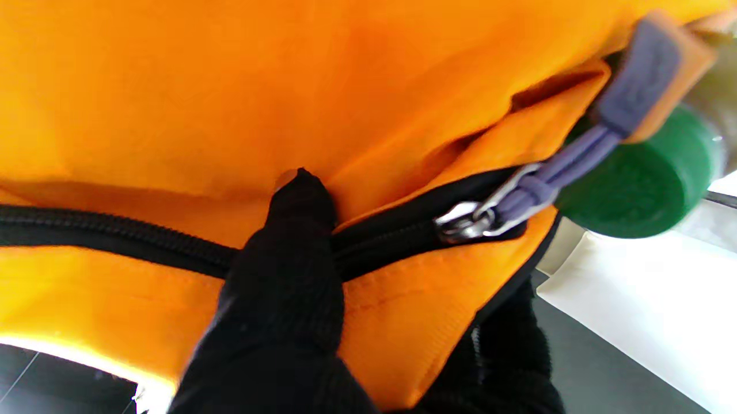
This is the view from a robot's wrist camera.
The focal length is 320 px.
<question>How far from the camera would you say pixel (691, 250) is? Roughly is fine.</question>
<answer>444 millimeters</answer>
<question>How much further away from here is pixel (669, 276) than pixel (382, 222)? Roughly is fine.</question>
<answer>364 millimeters</answer>
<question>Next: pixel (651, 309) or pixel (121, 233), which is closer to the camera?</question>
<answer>Pixel (121, 233)</answer>
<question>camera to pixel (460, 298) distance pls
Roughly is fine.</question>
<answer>84 millimeters</answer>
